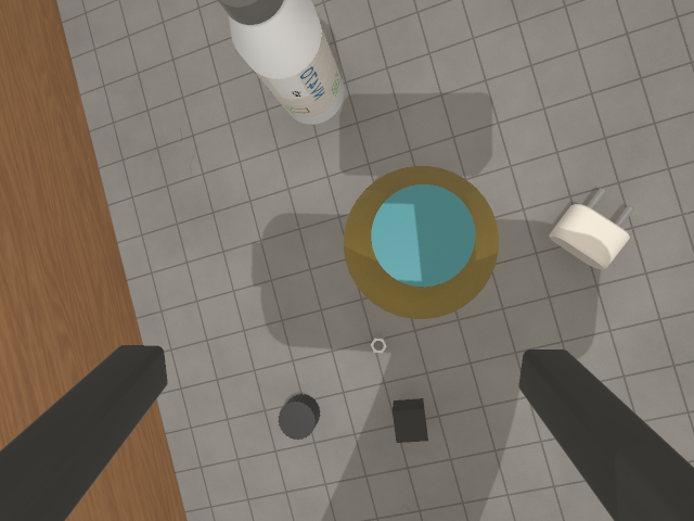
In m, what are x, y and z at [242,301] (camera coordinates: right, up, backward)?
(-0.076, -0.029, -0.299)

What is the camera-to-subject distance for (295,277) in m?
0.293

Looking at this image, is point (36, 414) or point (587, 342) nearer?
point (587, 342)

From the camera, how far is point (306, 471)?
0.959ft

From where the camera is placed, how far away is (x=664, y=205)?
25.7cm

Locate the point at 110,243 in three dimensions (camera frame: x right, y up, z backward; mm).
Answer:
(-459, 33, -800)

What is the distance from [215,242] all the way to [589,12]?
29.3cm

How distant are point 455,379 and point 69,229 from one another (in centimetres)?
71.5

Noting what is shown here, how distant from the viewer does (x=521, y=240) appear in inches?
10.64

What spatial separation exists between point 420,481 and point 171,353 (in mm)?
199

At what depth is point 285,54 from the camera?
19.9cm

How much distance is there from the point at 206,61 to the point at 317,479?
31.1 cm

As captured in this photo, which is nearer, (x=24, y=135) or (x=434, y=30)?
(x=434, y=30)

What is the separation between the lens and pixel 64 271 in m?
0.678

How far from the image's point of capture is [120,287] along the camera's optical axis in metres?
0.796

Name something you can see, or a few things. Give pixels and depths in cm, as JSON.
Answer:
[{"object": "block", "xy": [410, 420], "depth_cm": 26.1}, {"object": "nut", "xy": [374, 348], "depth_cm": 28.0}, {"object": "plug", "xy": [591, 233], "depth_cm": 24.4}, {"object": "bottle", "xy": [421, 242], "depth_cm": 12.1}, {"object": "cap", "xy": [299, 417], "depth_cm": 27.7}]

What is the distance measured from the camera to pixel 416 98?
11.03 inches

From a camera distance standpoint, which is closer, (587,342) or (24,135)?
(587,342)
